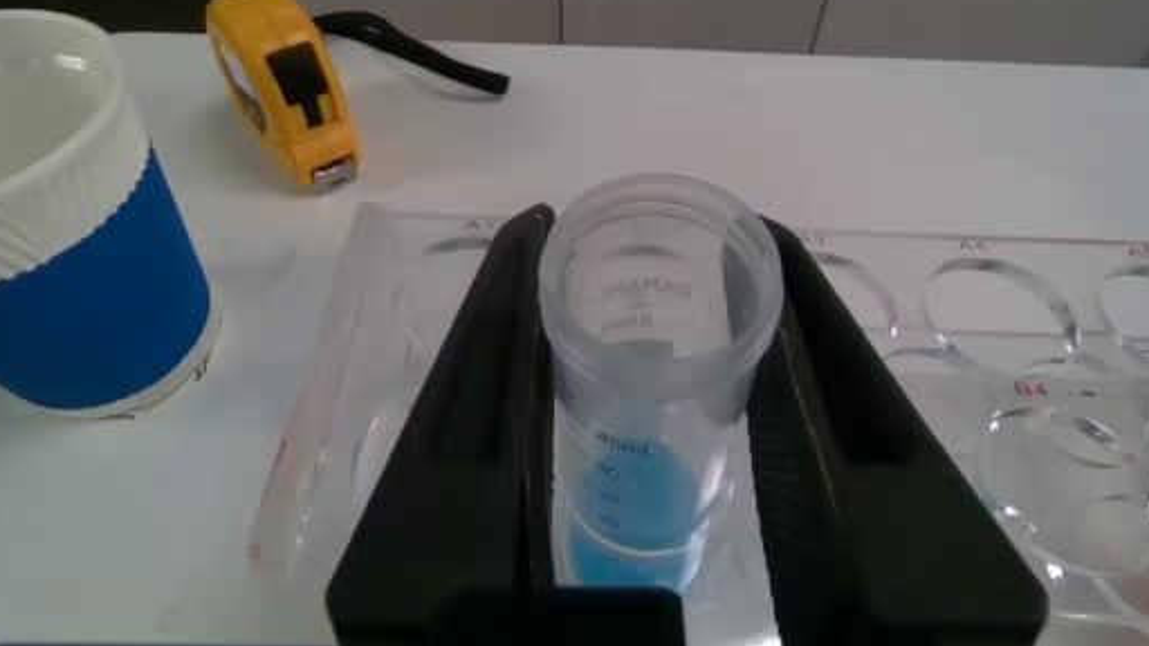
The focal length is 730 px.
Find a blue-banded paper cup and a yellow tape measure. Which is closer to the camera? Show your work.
Blue-banded paper cup: at (23, 198), depth: about 14.8 cm
Yellow tape measure: at (279, 81), depth: about 24.0 cm
Compare the depths: 14.8 < 24.0
Closer: blue-banded paper cup
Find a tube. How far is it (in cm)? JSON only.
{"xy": [640, 467], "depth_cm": 10.4}
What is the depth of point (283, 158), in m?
0.264
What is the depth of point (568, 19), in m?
1.122
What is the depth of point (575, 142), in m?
0.283
